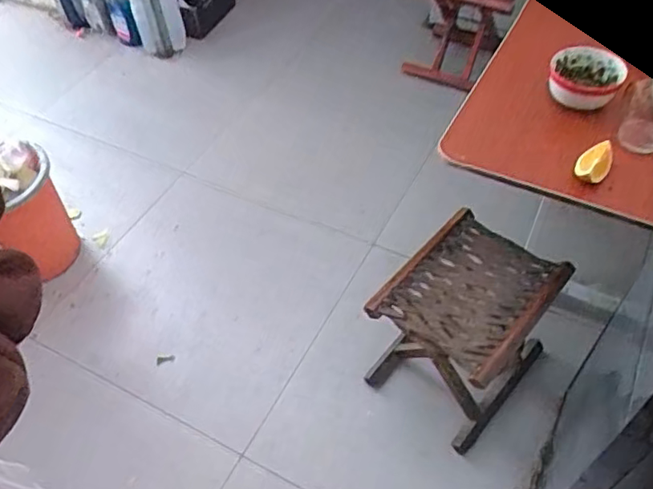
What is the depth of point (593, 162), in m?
0.95
